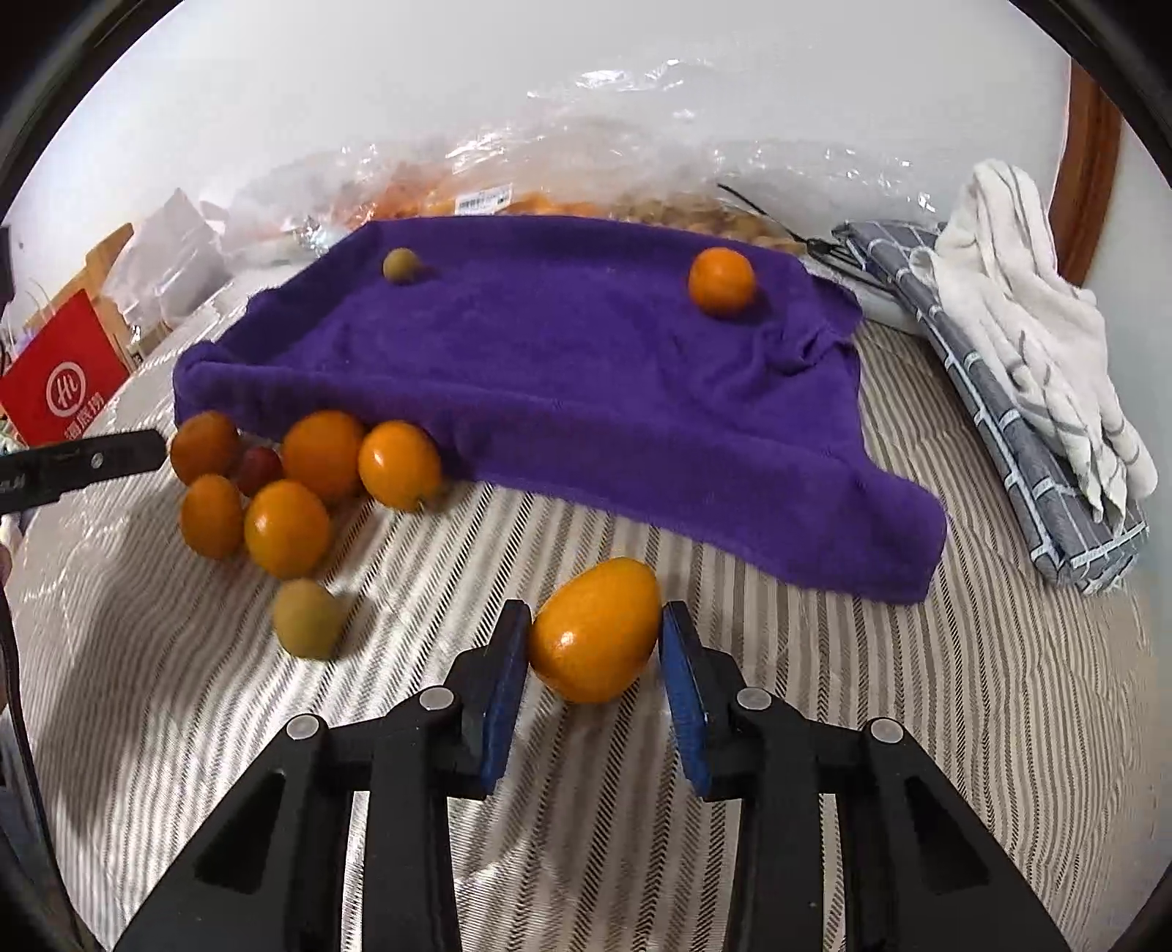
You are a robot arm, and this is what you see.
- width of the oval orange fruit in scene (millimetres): 39
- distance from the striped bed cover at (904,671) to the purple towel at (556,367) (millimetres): 198
